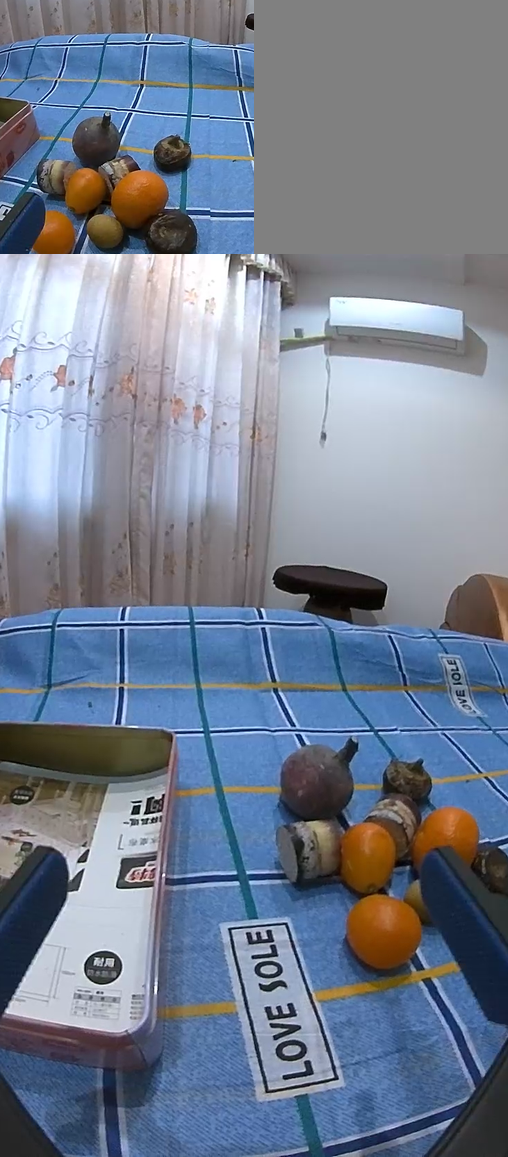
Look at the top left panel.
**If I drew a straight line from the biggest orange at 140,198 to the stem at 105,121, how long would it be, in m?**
About 0.092 meters.

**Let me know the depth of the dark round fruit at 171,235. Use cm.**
Estimated at 17.7 centimeters.

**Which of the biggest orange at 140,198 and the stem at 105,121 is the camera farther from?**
The stem is more distant.

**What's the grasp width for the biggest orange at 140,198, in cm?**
Around 4.6 centimeters across.

